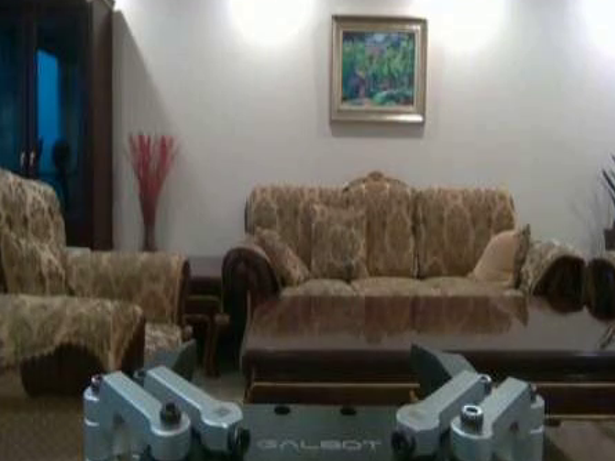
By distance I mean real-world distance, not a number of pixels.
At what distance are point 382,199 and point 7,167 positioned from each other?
276.9 cm

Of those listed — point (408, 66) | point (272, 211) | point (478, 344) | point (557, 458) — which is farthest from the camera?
point (408, 66)

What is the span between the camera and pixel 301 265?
302.0 cm

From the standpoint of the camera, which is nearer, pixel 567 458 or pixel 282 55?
pixel 567 458

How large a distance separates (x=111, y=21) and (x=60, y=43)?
476 mm

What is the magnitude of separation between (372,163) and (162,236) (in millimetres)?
1772

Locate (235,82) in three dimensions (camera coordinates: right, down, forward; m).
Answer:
(-0.588, -0.912, 3.574)

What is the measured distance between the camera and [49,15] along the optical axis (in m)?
3.058

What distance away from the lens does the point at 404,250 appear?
3.371 meters

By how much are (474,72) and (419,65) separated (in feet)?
1.512

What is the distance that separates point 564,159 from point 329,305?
8.458ft

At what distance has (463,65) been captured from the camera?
367.2 centimetres

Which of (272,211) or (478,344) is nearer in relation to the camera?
(478,344)

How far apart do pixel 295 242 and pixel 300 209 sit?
190 mm

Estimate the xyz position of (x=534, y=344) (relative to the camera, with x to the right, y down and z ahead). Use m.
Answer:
(0.851, 0.319, 1.746)

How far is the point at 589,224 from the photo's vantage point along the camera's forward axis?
3790mm

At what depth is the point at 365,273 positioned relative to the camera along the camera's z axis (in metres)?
3.247

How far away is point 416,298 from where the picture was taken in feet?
7.980

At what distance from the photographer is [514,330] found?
1.928 metres

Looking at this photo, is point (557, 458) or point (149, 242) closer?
point (557, 458)

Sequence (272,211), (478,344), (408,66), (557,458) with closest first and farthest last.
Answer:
1. (478,344)
2. (557,458)
3. (272,211)
4. (408,66)

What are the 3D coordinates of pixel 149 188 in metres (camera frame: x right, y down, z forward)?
(-1.232, -0.251, 3.414)

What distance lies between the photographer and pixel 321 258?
3.188 meters
